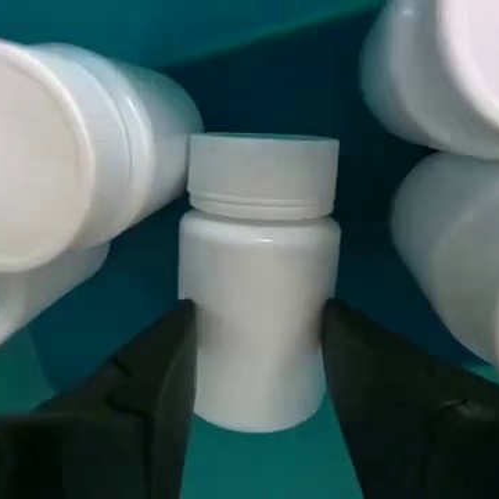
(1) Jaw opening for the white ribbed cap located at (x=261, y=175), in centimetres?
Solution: 1.7 cm
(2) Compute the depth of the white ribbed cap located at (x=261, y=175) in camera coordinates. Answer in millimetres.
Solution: 92 mm
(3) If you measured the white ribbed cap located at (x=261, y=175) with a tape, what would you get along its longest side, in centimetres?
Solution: 3.2 cm
